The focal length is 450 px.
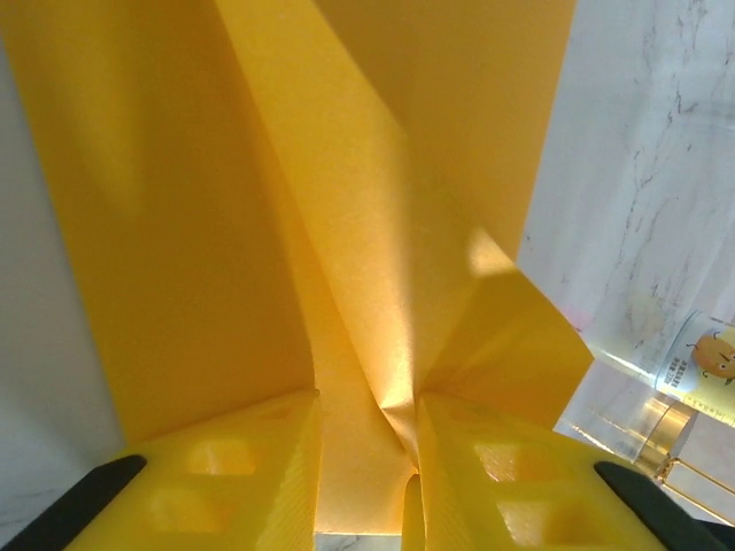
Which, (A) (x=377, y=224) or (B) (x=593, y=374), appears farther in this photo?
(B) (x=593, y=374)

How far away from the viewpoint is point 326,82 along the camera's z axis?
0.220 feet

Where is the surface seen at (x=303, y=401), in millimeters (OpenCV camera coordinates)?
(-12, 24, 84)

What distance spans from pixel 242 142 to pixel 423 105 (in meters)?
0.04

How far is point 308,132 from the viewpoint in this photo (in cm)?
6.8

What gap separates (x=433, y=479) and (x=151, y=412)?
50 mm

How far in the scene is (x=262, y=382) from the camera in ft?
0.27

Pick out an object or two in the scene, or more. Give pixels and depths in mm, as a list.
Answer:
- paper (345,230): 79 mm

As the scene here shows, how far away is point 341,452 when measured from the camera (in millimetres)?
103

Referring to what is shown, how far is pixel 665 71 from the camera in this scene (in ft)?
0.48

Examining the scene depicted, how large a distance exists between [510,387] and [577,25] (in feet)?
0.29

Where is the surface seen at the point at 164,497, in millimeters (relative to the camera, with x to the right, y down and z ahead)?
(-26, 29, 58)

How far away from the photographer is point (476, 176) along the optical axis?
0.322ft

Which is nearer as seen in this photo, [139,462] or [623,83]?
[139,462]

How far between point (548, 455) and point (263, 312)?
5.0cm

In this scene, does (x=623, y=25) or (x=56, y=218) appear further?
(x=623, y=25)

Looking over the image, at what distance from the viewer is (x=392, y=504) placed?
0.406 ft

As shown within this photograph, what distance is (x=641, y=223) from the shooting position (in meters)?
0.19
